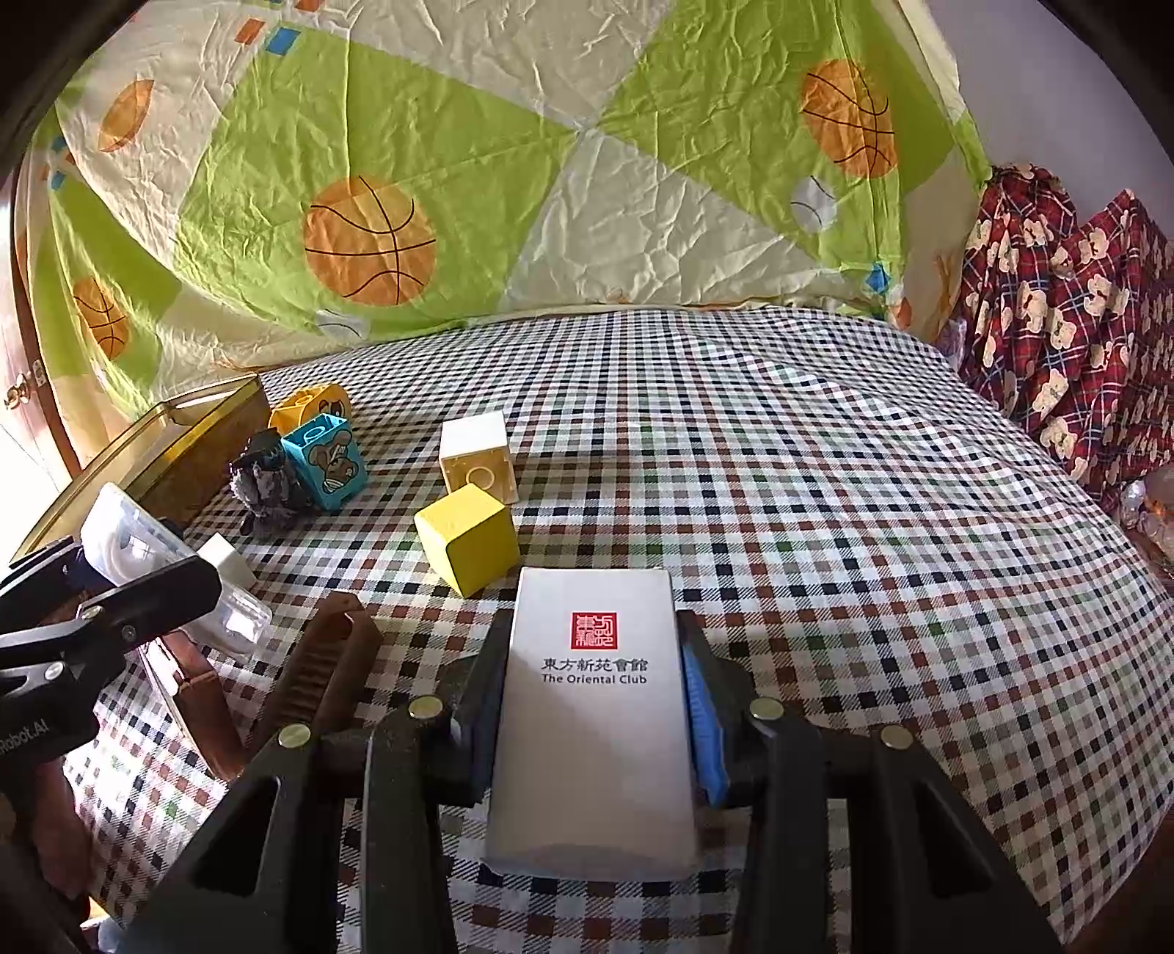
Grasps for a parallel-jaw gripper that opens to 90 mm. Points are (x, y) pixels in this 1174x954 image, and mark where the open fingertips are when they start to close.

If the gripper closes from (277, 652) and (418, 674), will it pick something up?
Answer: Yes

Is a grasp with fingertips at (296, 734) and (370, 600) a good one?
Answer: Yes

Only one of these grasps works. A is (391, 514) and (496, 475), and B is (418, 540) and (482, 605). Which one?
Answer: B

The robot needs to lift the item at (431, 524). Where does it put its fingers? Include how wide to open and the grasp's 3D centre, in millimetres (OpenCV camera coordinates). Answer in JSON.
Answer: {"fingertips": [[418, 588], [522, 522]], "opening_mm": 52, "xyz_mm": [-47, 19, 173]}

